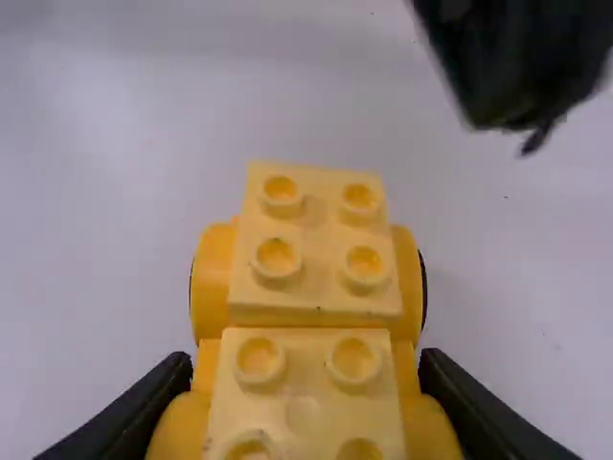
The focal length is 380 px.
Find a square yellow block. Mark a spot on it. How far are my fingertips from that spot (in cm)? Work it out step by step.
Where the fingertips would meet: at (310, 372), depth ≈ 9.5 cm
Square yellow block: at (301, 393), depth ≈ 6.3 cm
Forward = object depth − fingertip depth = 6.3 − 9.5 = -3.2 cm
Right of the fingertips ≈ -0.2 cm
Down from the fingertips ≈ -0.8 cm
Straight-line distance = √(forward² + right² + down²) = √((-3.2)² + (-0.2)² + (-0.8)²) = 3.3 cm
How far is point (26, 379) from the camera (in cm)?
10.4
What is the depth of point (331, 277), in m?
0.071
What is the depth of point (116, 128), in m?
0.180
